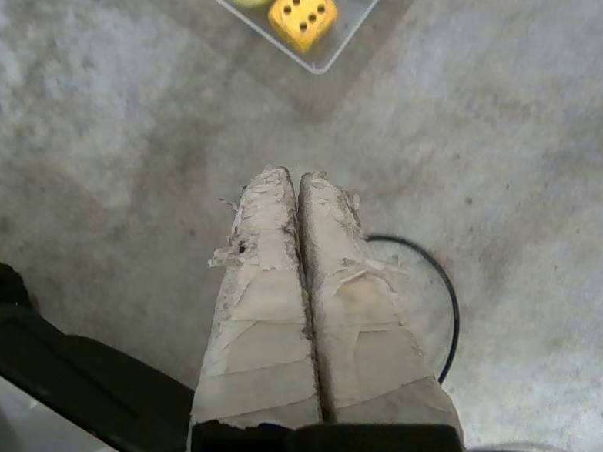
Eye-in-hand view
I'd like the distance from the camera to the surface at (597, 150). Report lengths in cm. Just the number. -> 54
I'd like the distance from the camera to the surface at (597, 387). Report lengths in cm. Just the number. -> 59
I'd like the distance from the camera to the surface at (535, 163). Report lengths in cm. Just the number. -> 54
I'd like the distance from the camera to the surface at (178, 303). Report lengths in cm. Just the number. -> 55
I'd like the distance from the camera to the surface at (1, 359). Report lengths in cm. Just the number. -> 31
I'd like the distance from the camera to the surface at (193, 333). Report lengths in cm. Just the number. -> 56
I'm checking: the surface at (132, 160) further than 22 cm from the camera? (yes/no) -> yes
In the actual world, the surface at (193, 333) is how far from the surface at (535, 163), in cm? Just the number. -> 41
